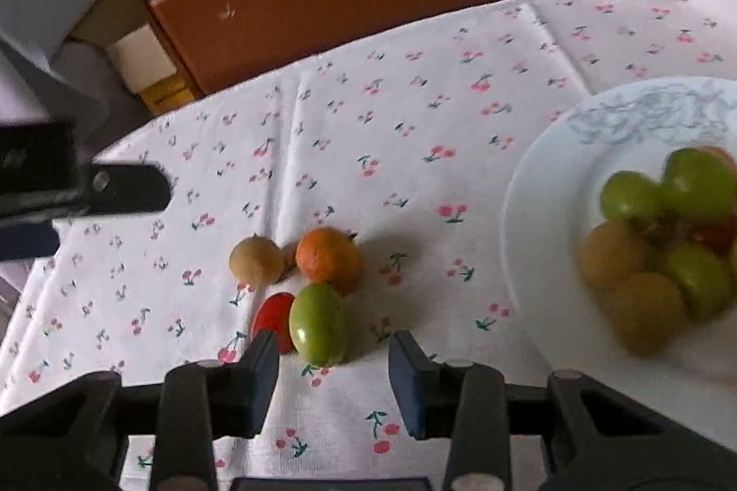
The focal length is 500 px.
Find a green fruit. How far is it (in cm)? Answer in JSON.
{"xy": [315, 319], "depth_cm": 20.5}
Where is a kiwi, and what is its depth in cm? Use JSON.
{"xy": [611, 252], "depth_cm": 16.6}
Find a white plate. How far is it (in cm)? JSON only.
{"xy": [626, 128], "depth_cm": 22.5}
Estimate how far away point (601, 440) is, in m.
0.06
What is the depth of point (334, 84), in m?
0.37
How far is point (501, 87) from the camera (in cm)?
29.8
